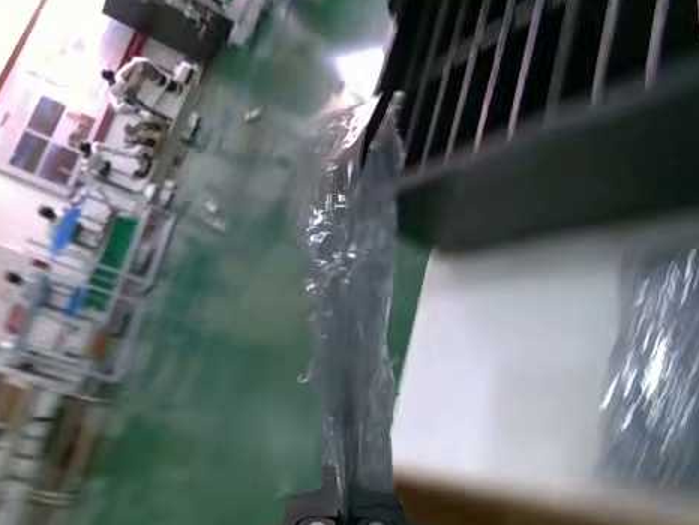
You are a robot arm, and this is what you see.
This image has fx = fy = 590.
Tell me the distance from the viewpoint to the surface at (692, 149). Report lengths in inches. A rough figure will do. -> 15 in
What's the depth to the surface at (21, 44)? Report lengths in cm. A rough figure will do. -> 653 cm
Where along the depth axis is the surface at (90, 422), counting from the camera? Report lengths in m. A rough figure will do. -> 5.71 m
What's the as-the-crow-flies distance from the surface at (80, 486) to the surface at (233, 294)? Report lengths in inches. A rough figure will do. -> 123 in
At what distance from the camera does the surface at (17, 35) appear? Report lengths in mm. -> 6493 mm
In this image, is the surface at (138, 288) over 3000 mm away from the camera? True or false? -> true
